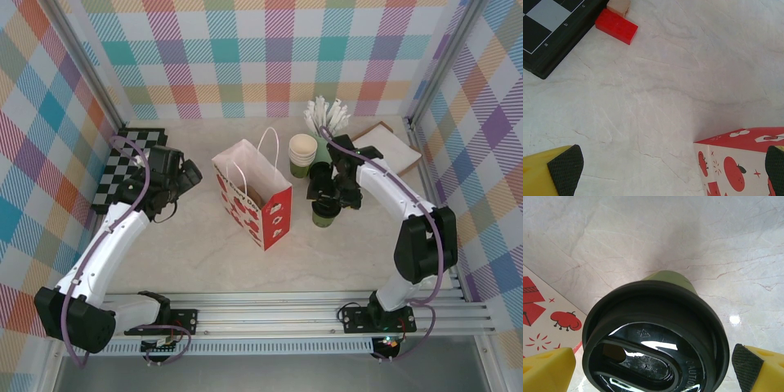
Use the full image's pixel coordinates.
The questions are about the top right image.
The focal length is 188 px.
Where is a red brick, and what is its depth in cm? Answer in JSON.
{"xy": [616, 26], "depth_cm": 31.1}
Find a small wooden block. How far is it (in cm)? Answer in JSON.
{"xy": [618, 3], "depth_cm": 30.9}
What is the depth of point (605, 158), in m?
0.279
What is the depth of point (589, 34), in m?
0.313
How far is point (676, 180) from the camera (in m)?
0.304
